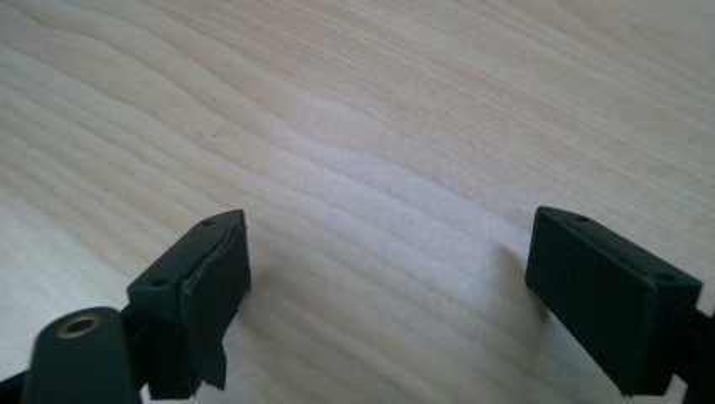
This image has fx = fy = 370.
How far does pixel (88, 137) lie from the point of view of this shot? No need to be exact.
128 mm

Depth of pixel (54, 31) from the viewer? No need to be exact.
151 mm

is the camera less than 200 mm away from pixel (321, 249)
yes

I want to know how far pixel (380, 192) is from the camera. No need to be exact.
117 mm

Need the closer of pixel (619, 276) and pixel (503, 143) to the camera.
pixel (619, 276)

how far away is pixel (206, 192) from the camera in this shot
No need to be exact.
118 mm

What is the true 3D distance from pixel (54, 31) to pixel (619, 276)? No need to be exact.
210 mm

